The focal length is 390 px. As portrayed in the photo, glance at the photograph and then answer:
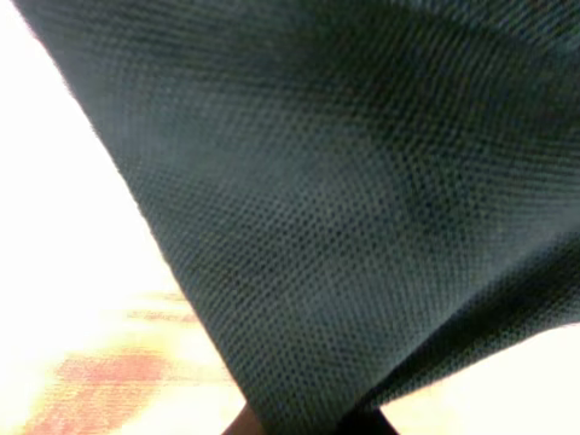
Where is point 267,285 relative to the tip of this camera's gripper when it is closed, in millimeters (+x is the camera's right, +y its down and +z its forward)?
(-9, -21, -23)

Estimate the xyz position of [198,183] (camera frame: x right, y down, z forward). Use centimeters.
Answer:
(-1.6, -0.6, 7.2)

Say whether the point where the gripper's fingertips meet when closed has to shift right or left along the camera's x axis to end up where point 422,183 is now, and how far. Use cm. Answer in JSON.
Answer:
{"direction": "right", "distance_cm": 1.8}

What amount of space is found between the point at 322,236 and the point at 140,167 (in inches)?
1.40

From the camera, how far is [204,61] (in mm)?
63

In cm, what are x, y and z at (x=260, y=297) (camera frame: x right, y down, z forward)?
(-0.5, 1.5, 7.3)

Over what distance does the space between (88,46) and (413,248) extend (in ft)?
0.208

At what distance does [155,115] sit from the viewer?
6.8 centimetres

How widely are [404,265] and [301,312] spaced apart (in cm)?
2.1

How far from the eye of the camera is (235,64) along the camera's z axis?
0.063 m

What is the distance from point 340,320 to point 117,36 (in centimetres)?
6.0

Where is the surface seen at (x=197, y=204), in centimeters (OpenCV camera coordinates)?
(-1.7, -0.2, 7.3)

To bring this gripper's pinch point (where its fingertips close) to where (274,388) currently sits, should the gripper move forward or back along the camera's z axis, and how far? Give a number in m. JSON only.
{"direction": "back", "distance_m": 0.027}

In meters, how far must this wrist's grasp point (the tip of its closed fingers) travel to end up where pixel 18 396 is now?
0.102

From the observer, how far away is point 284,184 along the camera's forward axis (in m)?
0.069

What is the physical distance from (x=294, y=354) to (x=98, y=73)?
5.9cm

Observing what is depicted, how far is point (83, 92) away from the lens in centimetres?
6.8

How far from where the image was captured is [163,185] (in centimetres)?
7.4

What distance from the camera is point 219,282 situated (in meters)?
0.074

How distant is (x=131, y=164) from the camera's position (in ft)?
0.243

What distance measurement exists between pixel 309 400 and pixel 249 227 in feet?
0.107

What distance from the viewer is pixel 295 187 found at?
0.069 metres
